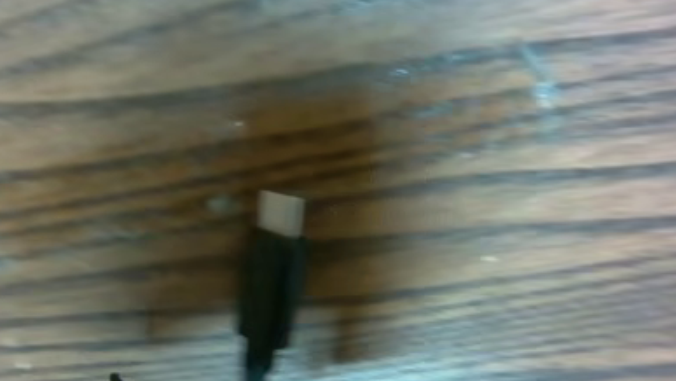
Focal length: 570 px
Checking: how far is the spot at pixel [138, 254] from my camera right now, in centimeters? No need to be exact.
10 cm
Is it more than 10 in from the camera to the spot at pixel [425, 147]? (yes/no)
No
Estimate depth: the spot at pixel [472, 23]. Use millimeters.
103 mm
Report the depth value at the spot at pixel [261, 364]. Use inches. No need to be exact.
4 in
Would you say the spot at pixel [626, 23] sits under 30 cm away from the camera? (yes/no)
Yes
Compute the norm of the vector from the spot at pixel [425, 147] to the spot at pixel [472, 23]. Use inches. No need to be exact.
1 in
